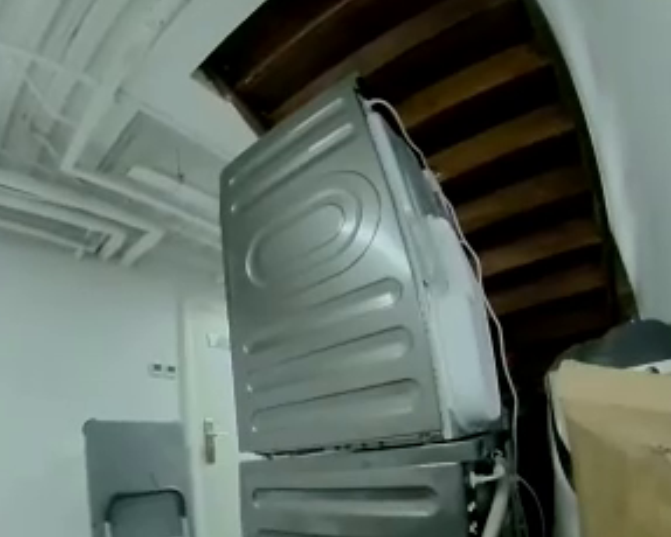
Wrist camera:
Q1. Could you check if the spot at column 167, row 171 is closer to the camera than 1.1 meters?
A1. No.

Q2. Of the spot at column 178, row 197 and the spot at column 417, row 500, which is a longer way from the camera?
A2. The spot at column 178, row 197.

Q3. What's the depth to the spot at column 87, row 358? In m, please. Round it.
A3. Approximately 1.7 meters.

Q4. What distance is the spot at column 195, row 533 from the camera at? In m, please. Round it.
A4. Approximately 1.6 meters.

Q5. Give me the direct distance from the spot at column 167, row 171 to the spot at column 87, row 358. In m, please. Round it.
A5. Approximately 1.2 meters.

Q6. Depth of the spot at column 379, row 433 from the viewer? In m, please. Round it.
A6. Approximately 0.6 meters.

